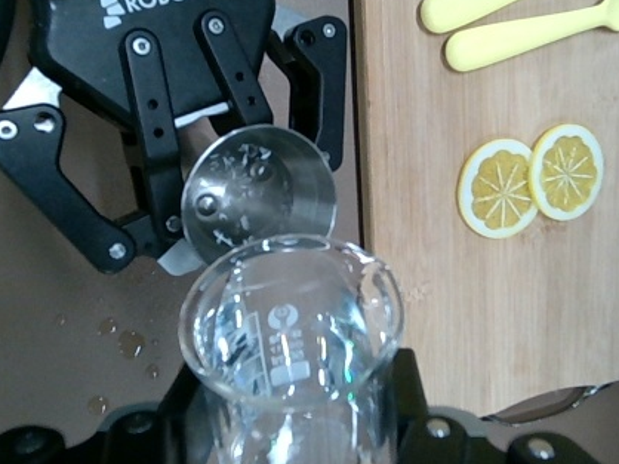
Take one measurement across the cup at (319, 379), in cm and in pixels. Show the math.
Physical size ~ 4.5 cm
Edge pixels: (200, 379), (388, 379)
Size in the image = 388 - 200 = 188 px
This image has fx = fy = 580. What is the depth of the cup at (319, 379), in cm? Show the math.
Distance = focal length * physical size / size in the image = 580 * 4.5 / 188 = 13.9 cm
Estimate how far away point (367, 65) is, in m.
0.302
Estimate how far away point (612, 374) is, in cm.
38.9
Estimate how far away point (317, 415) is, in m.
0.138
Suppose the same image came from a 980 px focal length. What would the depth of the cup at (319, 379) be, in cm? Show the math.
Distance = focal length * physical size / size in the image = 980 * 4.5 / 188 = 23.5 cm
